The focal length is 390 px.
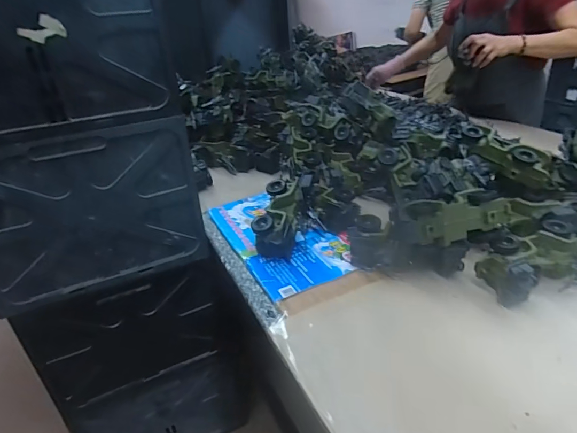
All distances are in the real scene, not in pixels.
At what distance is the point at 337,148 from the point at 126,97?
0.573 metres

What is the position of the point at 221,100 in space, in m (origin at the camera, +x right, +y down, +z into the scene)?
(-0.226, -0.394, 1.313)

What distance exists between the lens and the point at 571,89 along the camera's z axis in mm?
2258

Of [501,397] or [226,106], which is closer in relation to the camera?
[501,397]

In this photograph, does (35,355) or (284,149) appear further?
(284,149)

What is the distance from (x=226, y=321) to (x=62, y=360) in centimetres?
40.4

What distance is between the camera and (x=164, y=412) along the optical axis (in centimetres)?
105.8

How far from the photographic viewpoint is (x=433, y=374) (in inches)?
20.37

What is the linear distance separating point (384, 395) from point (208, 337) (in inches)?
25.97

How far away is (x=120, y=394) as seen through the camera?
0.976 metres

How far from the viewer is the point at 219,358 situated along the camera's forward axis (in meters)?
1.111

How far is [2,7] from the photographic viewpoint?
0.570 m

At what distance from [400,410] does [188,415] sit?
838 mm

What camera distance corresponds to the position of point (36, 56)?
623mm

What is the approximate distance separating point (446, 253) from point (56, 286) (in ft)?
2.489

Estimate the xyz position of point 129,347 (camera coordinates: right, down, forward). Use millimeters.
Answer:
(-385, 318, 933)

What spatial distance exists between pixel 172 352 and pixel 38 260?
1.340ft

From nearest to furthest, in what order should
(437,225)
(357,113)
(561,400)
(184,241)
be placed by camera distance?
(561,400) → (437,225) → (184,241) → (357,113)

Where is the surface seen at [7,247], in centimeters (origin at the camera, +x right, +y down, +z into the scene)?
(-53.2, 5.8, 72.3)

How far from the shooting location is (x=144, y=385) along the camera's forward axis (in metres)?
0.998

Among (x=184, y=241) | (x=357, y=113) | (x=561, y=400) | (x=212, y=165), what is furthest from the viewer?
(x=212, y=165)

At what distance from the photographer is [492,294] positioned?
649mm

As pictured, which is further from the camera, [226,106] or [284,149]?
[226,106]
